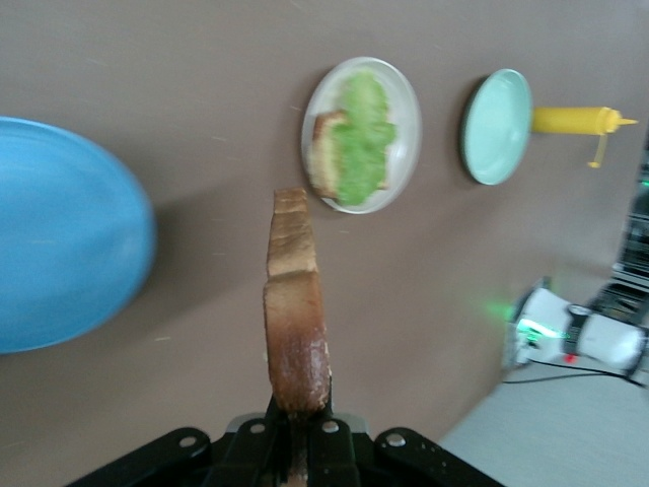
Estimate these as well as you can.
How far is it from pixel (412, 343) over to pixel (410, 218) (centimetres)? A rough figure will do. Reply in plain English. -> The actual distance between pixel (412, 343) and pixel (410, 218) is close to 27 cm.
Judging by depth only, is pixel (628, 113) nearer to the viewer than pixel (207, 377)? -> no
Range to pixel (89, 426) (centimetres)? A rough figure will do. Reply in plain English. -> The distance from the camera to pixel (89, 426) is 43 cm.
Compute the norm of the vector from pixel (469, 134) to pixel (628, 113). (in centimetres) A rough figure will do. Reply in plain English. -> Pixel (469, 134) and pixel (628, 113) are 83 cm apart.
If I'm looking through this camera, how far away is pixel (469, 134) (centimetres)? A rough figure will do. Reply in plain English. -> From the lens, pixel (469, 134) is about 69 cm away.
